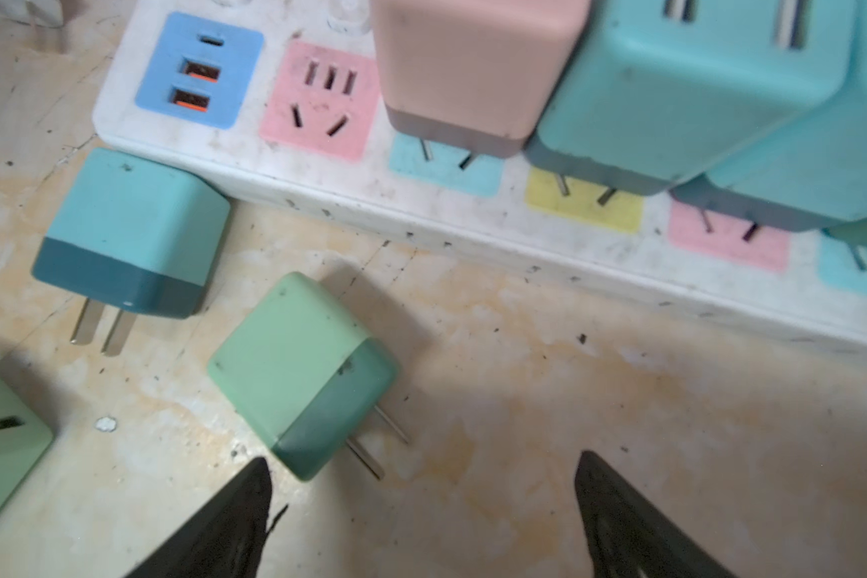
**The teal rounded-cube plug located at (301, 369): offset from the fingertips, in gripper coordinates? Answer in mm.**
Left by 35 millimetres; up by 23 millimetres; forward by 16 millimetres.

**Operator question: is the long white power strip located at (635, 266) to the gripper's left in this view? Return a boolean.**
False

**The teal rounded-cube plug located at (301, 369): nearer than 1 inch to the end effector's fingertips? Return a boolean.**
False

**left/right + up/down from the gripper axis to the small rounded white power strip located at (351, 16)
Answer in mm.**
Left by 22 millimetres; up by 113 millimetres.

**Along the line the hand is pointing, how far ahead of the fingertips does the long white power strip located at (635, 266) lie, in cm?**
3.2 centimetres.

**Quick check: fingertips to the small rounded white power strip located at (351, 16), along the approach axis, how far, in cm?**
7.1 centimetres.

